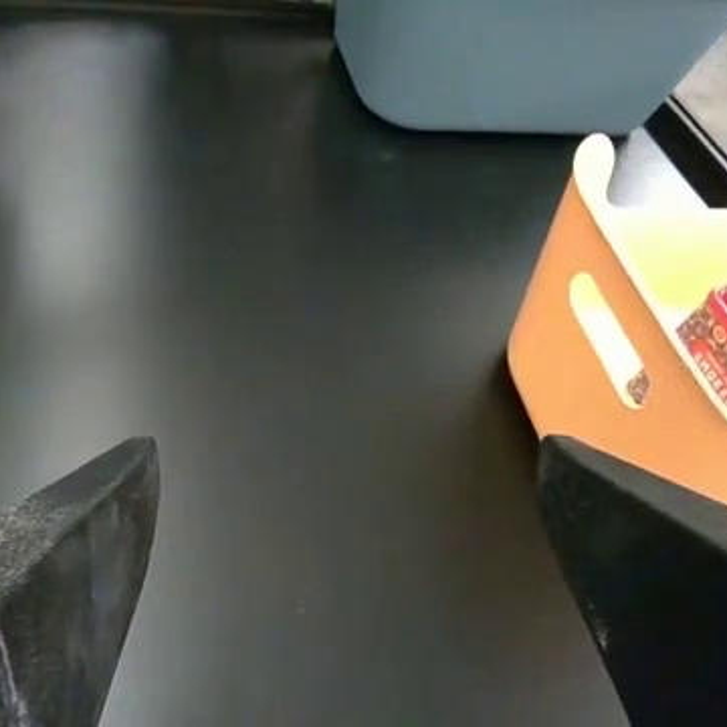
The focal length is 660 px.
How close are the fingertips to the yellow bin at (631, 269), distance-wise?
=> 173 mm
